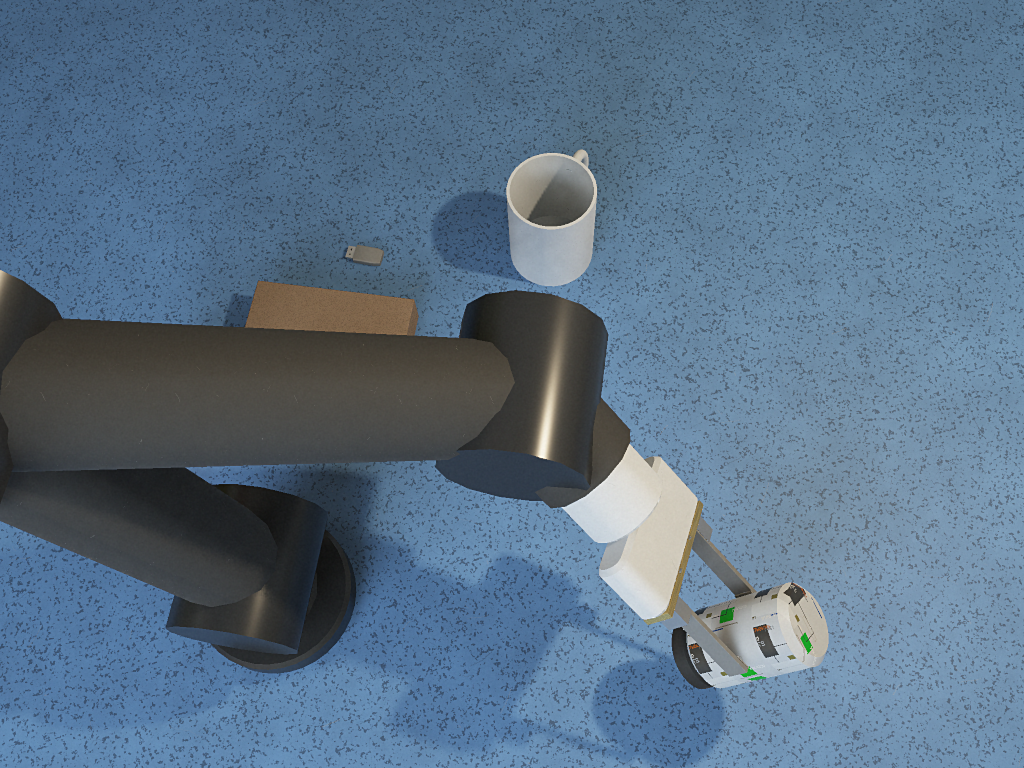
Along the viewing direction, how far away is the plug at pixel (365,255)?

approximately 107.2 cm

How far back from the lens is the mug at pixel (552,204)?

approximately 106.8 cm

i need the depth for the spot at pixel (185,635)

approximately 82.9 cm

Tell me if the jar at pixel (756,637) is nearer to the camera than 200 cm. (Y/N)

Y

